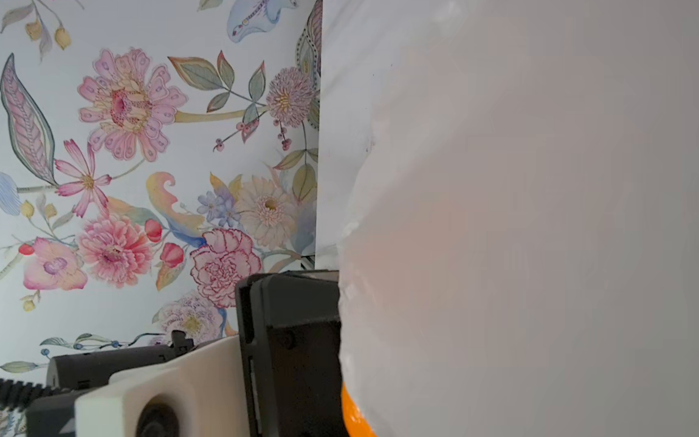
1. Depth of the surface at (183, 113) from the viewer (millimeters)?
638 millimeters.
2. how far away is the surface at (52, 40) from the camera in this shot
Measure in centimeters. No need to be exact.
53 centimeters.
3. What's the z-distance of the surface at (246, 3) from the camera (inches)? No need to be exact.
25 inches.
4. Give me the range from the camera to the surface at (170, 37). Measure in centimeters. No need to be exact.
60 centimeters.
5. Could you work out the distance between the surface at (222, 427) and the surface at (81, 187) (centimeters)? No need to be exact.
57 centimeters.
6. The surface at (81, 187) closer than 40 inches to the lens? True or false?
True.
